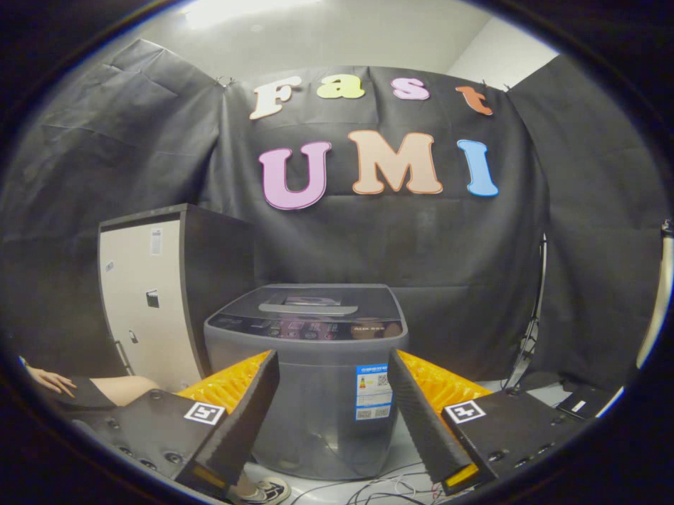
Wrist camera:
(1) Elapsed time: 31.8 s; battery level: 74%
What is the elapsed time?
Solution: 31.8 s
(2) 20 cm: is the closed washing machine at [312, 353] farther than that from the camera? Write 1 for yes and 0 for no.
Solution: 1
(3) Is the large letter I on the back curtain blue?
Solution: Yes, it's blue.
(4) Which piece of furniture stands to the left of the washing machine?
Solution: A cabinet with a light-coloured front stands to the left of the washing machine.
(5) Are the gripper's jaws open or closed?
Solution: The gripper's jaws are open.
